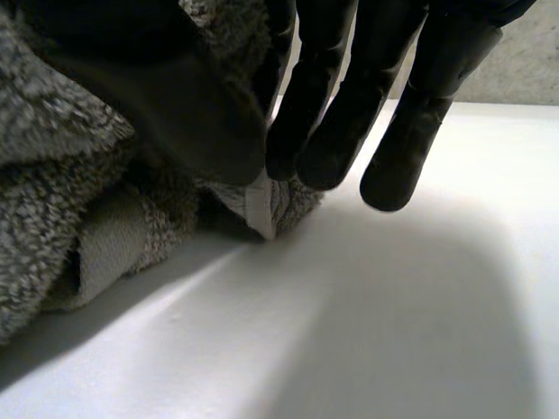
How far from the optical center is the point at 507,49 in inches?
20.00

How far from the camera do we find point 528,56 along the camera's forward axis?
1.636 ft

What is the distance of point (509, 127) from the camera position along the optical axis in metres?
0.411

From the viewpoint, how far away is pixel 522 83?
51.3 cm

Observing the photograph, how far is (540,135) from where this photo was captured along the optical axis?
37.9 centimetres

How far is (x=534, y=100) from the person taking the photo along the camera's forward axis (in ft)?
1.681

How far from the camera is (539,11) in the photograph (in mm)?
476

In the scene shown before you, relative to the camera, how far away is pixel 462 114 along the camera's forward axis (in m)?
0.477

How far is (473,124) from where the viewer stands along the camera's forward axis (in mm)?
427
